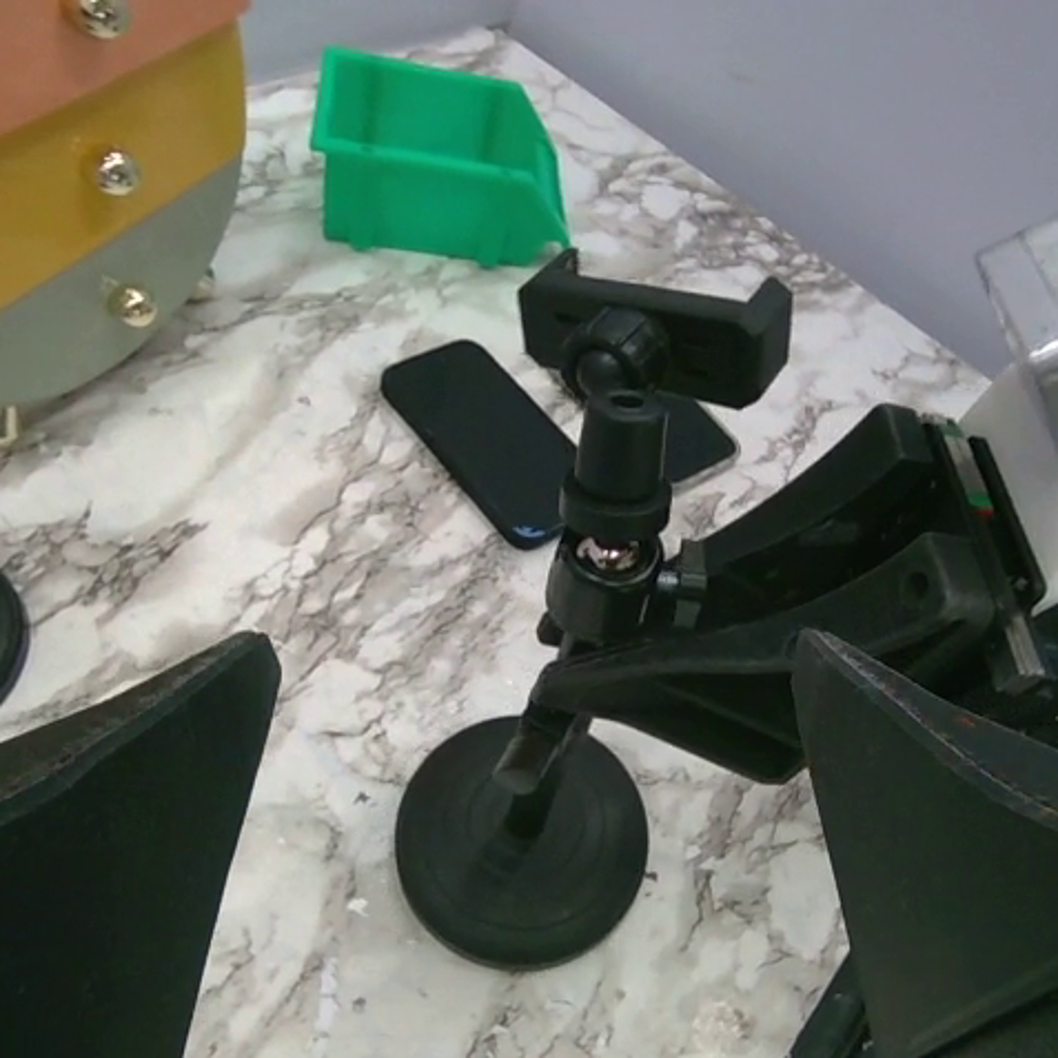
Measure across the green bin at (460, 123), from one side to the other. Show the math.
Physical size ~ 13.5 cm
Edges: (432, 251), (455, 71)
Size in the image = sqrt((455 - 432)**2 + (251 - 71)**2) = 181 px
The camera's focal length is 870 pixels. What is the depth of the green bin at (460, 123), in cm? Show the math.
Depth = focal length * physical size / size in the image = 870 * 13.5 / 181 = 64.9 cm
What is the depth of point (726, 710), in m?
0.241
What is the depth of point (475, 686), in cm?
43.9
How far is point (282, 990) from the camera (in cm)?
34.2
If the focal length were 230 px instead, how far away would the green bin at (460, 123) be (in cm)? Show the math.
Depth = focal length * physical size / size in the image = 230 * 13.5 / 181 = 17.2 cm
